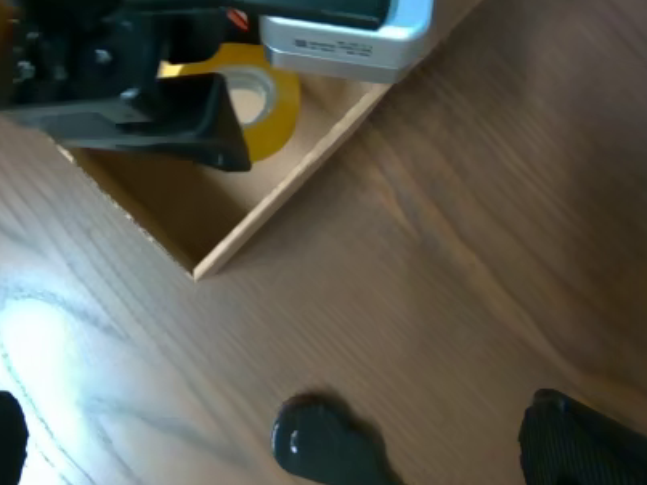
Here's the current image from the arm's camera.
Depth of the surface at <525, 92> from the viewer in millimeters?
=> approximately 366 mm
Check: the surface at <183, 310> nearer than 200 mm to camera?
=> no
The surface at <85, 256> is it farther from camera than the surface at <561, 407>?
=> yes
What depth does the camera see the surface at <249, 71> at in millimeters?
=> approximately 228 mm
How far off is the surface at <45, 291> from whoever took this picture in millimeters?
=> approximately 318 mm
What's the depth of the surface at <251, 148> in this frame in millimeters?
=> approximately 231 mm
